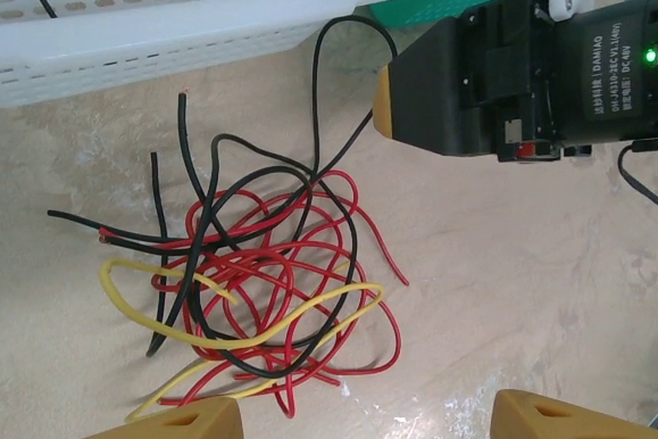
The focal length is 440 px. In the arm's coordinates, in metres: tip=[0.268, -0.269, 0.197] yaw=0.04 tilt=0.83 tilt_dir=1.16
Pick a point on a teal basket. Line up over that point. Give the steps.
Teal basket: pixel (430, 0)
Going straight down, the gripper lands at: (224, 388)
Offset right in the picture: about 0.106 m
Offset up in the picture: about 0.258 m
Picture right, in the arm's axes = (cos(yaw), sin(yaw)) = (cos(0.04), sin(0.04)) = (0.999, 0.040)
Picture up, in the arm's axes = (-sin(yaw), cos(yaw)) = (-0.040, 0.999)
Move = offset right * picture right + offset up * picture up = 0.106 * (0.999, 0.040) + 0.258 * (-0.040, 0.999) = (0.096, 0.262) m
New position = tip + move = (0.268, -0.269) + (0.096, 0.262) = (0.364, -0.007) m
Distance to move = sqrt(0.096^2 + 0.262^2) = 0.279 m
Lined up before moving (within 0.02 m)? 0.279 >= 0.02, so no
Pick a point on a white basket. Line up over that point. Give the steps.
White basket: pixel (117, 34)
Going straight down, the gripper lands at: (224, 388)
Offset right in the picture: about -0.067 m
Offset up in the picture: about 0.129 m
Picture right, in the arm's axes = (cos(yaw), sin(yaw)) = (cos(0.04), sin(0.04)) = (0.999, 0.040)
Picture up, in the arm's axes = (-sin(yaw), cos(yaw)) = (-0.040, 0.999)
Move = offset right * picture right + offset up * picture up = -0.067 * (0.999, 0.040) + 0.129 * (-0.040, 0.999) = (-0.072, 0.126) m
New position = tip + move = (0.268, -0.269) + (-0.072, 0.126) = (0.196, -0.143) m
Distance to move = sqrt((-0.072)^2 + 0.126^2) = 0.145 m
Lined up before moving (within 0.02 m)? 0.145 >= 0.02, so no
